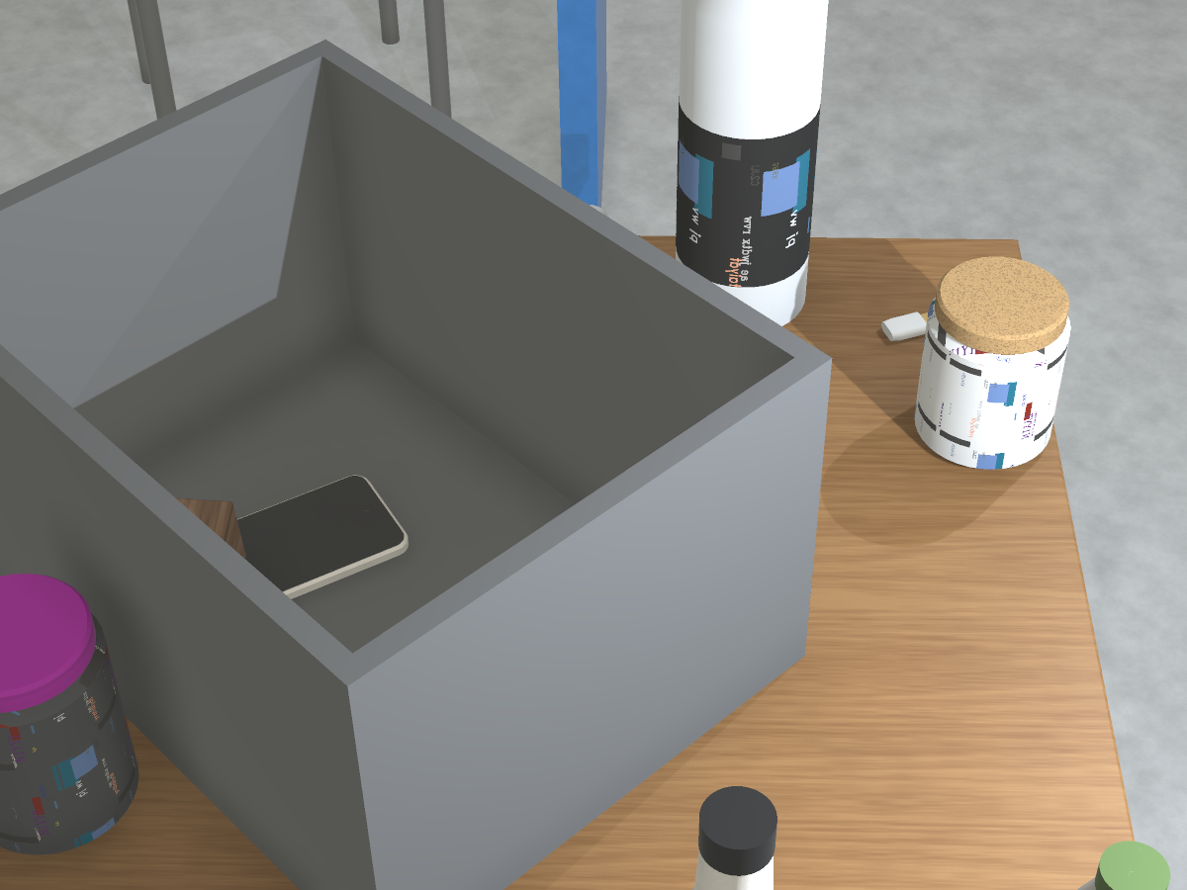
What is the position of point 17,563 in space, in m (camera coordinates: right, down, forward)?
(-0.319, 0.065, 1.142)

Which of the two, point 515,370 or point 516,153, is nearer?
point 515,370

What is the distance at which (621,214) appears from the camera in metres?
2.94

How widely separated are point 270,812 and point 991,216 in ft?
6.90

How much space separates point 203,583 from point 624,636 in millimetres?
206

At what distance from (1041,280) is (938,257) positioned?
0.20 meters

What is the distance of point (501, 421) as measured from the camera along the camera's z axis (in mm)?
1260

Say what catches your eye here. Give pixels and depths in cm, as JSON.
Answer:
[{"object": "USB stick", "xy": [905, 326], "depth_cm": 135.1}]

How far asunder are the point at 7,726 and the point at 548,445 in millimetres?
377

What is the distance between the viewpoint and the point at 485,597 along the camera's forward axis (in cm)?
89.6

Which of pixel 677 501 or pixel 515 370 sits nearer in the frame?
pixel 677 501

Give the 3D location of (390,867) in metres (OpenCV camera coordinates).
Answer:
(-0.094, 0.196, 0.955)

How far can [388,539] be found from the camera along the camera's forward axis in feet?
3.97

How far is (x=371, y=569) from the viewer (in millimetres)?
1204

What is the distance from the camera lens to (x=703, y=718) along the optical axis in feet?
3.63

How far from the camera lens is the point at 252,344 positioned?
50.73 inches

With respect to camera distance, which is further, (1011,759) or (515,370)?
(515,370)

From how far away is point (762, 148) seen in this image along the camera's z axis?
1.26 meters
